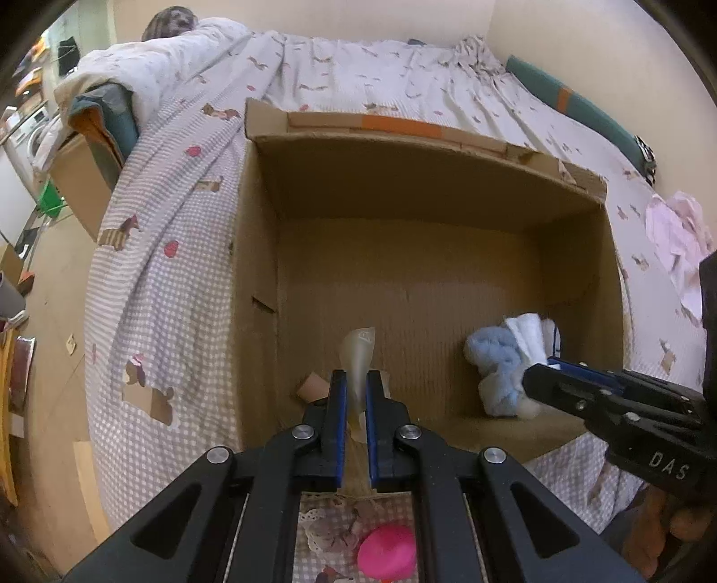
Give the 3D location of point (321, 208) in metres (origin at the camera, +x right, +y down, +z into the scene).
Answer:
(-0.027, -0.077, 0.211)

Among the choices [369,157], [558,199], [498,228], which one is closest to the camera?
[369,157]

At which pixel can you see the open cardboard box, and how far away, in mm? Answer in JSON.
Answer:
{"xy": [430, 278], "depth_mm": 234}

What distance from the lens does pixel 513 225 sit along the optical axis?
236 millimetres

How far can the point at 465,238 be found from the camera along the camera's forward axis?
9.59 inches

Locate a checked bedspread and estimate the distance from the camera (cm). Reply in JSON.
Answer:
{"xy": [148, 287], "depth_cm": 22.8}

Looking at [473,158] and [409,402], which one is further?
[409,402]

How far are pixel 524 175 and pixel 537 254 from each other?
0.459ft

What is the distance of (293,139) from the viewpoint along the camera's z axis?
124 mm

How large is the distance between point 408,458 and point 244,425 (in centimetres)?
7.6

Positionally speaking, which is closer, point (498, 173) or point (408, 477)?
point (408, 477)

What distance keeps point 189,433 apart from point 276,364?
0.313ft

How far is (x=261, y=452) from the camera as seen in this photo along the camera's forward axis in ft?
0.25

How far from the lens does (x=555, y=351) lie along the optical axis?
191 mm

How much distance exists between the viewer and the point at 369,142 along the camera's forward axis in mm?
131

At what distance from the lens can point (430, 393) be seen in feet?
0.71

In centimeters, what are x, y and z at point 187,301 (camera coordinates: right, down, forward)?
(-16.3, -0.3, 23.4)

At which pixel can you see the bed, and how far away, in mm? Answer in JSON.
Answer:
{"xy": [170, 278], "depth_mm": 240}

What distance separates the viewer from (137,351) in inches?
7.75
